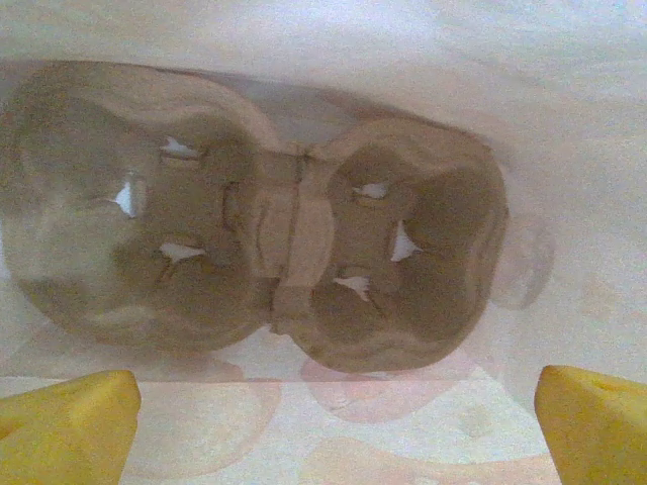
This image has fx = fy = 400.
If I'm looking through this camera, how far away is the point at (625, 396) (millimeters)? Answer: Roughly 74 mm.
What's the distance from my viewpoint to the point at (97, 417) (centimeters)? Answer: Maybe 8.0 cm.
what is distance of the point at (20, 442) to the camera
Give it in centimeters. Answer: Approximately 6.3 cm.
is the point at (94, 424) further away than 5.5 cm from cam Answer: yes
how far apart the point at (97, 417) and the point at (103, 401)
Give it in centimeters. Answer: Close to 0.3 cm.
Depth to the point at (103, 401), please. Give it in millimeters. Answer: 82 mm or so.
